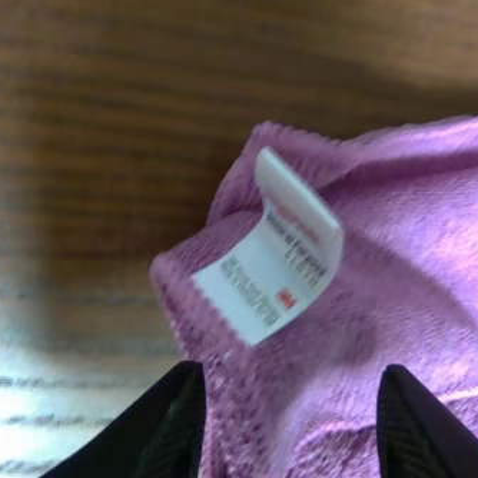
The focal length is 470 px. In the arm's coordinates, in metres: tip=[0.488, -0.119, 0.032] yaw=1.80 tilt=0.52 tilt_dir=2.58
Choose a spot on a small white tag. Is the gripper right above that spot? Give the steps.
Small white tag: at (274, 272)
Going straight down, the gripper lands at: (274, 374)
Gap right in the picture ≈ -0.003 m
Gap up in the picture ≈ 0.024 m
Picture right, in the arm's axes = (cos(yaw), sin(yaw)) = (cos(1.80), sin(1.80)) = (-0.227, 0.974)
Picture up, in the arm's axes = (-sin(yaw), cos(yaw)) = (-0.974, -0.227)
Move = gap right × picture right + gap up × picture up = -0.003 × (-0.227, 0.974) + 0.024 × (-0.974, -0.227) = (-0.023, -0.008) m
Target = tip + move = (0.488, -0.119) + (-0.023, -0.008) = (0.465, -0.127) m
Distance to move = √((-0.023)² + (-0.008)²) = 0.024 m
Lined up (within 0.02 m)? 0.024 ≥ 0.02, so no
